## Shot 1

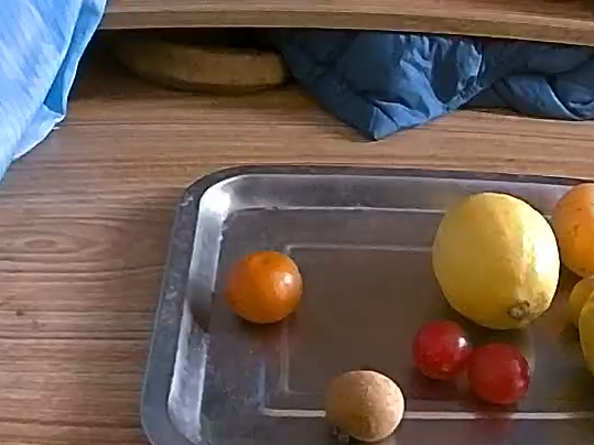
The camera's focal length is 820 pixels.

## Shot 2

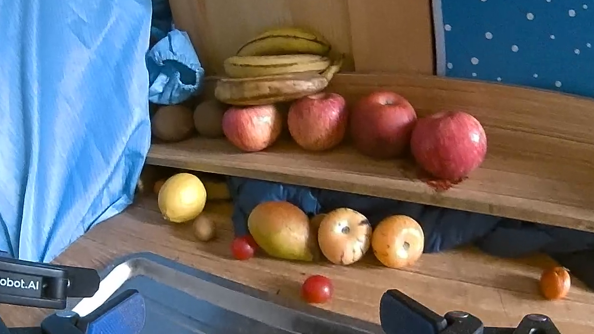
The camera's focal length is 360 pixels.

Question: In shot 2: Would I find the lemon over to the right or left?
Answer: left

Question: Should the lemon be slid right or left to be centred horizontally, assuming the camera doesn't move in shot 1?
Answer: left

